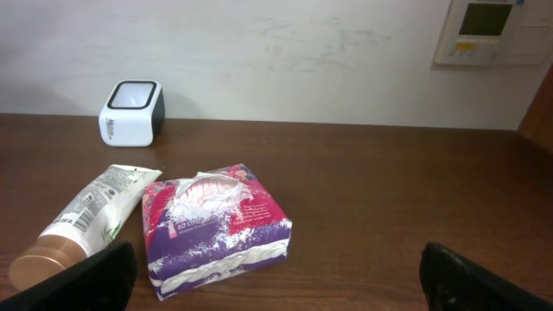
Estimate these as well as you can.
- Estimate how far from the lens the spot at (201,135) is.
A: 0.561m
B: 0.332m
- A
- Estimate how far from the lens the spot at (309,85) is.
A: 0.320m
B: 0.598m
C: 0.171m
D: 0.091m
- B
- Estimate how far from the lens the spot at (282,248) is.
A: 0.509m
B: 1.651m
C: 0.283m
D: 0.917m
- C
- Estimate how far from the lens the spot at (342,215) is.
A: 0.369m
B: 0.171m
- A
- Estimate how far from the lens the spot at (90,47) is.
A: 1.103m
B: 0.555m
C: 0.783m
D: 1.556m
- B
